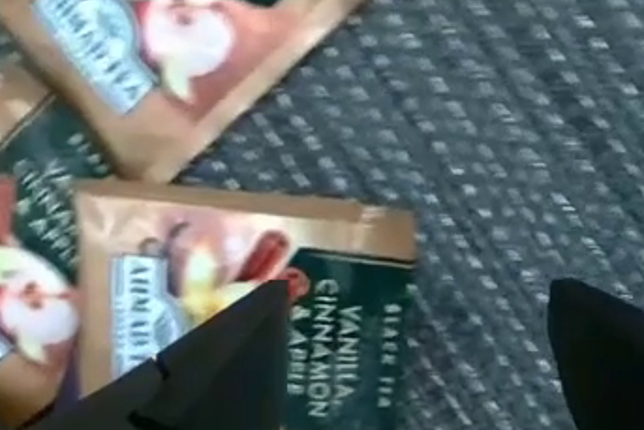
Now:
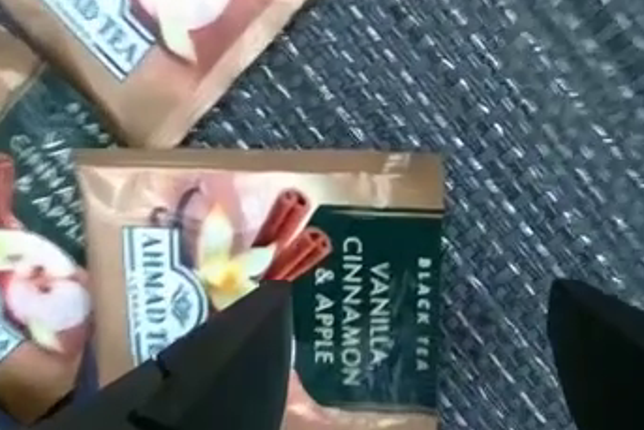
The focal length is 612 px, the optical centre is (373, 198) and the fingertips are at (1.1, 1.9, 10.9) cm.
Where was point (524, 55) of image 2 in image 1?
[497, 124]
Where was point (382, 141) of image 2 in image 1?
[361, 193]
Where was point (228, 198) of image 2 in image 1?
[214, 234]
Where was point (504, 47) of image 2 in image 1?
[478, 116]
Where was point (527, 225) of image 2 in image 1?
[490, 279]
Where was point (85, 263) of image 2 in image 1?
[76, 284]
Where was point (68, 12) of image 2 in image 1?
[78, 51]
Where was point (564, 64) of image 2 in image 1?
[532, 136]
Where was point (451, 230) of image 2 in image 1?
[419, 279]
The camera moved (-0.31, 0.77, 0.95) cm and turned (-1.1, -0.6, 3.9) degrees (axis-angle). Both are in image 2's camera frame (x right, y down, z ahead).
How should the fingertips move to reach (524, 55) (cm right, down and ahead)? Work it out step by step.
Same point in image 1: (497, 124)
Lens distortion: small
Without the rotation = (497, 124) rotated by (1.1, 0.6, -3.9) degrees = (498, 103)
Parallax in y = 103 - 55 = 48 px
Pixels from centre = 103 - 198 = -95 px
Depth = (focal length * move down - pixels from centre * move ahead) / parallax = (612 * 0.77 - (-95) * 0.95) / 48 = (471.24 - (-90.25)) / 48 = 561.49 / 48 = 11.7 cm
Right of the camera = (x - centre x) * depth / focal length = (524 - 373) * 11.7 / 612 = 2.9 cm
Down from the camera = (y - centre y) * depth / focal length = (55 - 198) * 11.7 / 612 = -2.7 cm
From the fingertips = (right, down, depth) - fingertips = (2.9, -2.7, 11.7) - (1.1, 1.9, 10.9) = (1.8, -4.6, 0.8) cm
Between the fingers? no
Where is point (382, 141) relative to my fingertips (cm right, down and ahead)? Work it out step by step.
Same point in image 1: (361, 193)
Lens distortion: small
Without the rotation = (361, 193) rotated by (1.1, 0.6, -3.9) degrees = (367, 182)
Parallax in y = 182 - 141 = 41 px
Pixels from centre = 182 - 198 = -16 px
Depth = (focal length * move down - pixels from centre * move ahead) / parallax = (612 * 0.77 - (-16) * 0.95) / 41 = (471.24 - (-15.2)) / 41 = 486.44 / 41 = 11.9 cm
Right of the camera = (x - centre x) * depth / focal length = (382 - 373) * 11.9 / 612 = 0.2 cm
Down from the camera = (y - centre y) * depth / focal length = (141 - 198) * 11.9 / 612 = -1.1 cm
From the fingertips = (right, down, depth) - fingertips = (0.2, -1.1, 11.9) - (1.1, 1.9, 10.9) = (-0.9, -3.0, 1.0) cm
Between the fingers? no
